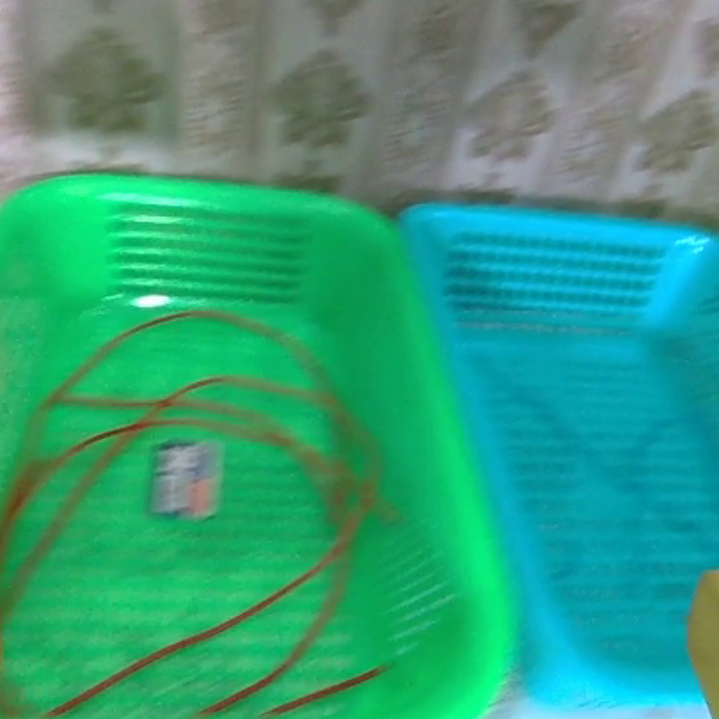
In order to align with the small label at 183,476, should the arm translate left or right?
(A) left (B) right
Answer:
A
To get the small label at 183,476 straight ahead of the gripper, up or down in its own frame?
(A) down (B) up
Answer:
A
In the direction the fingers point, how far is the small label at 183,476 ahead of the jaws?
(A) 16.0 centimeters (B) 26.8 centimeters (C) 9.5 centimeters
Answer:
B
